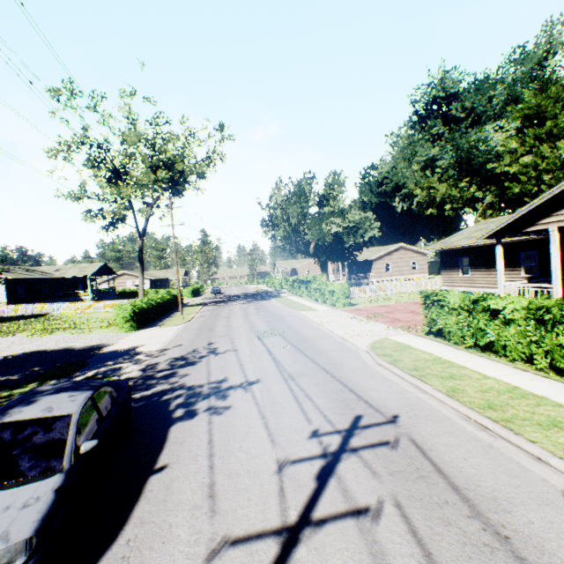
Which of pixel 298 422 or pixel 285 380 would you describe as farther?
pixel 285 380

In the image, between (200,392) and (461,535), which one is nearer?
(461,535)

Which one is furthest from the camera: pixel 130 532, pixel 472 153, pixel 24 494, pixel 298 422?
pixel 472 153

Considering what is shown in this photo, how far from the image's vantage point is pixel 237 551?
367 centimetres

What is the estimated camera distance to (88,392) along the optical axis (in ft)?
17.6

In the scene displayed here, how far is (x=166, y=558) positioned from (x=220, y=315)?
23357mm

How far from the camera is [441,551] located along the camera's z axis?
3451 millimetres

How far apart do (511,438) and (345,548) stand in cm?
397

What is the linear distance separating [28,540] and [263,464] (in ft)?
10.8

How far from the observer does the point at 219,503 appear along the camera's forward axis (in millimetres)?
4461

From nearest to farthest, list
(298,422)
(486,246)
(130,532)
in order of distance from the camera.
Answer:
(130,532) → (298,422) → (486,246)

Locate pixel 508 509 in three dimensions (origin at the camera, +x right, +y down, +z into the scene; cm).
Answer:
(316, 319, 394)

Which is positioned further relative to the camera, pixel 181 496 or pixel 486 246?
pixel 486 246

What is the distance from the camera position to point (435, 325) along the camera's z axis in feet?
40.9

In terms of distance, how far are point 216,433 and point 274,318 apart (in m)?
15.4

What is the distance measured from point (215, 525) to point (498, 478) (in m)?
4.47

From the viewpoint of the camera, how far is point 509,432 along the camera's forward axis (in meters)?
5.47

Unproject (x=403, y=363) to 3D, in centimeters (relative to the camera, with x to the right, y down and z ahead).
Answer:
(415, 279, 965)

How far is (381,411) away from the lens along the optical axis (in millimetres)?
6824

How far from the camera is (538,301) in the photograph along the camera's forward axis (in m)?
8.50

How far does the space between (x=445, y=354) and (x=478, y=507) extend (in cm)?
694

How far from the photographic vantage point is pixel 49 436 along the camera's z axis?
430 cm

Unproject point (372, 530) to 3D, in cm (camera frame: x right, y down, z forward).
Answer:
(122, 334, 380)
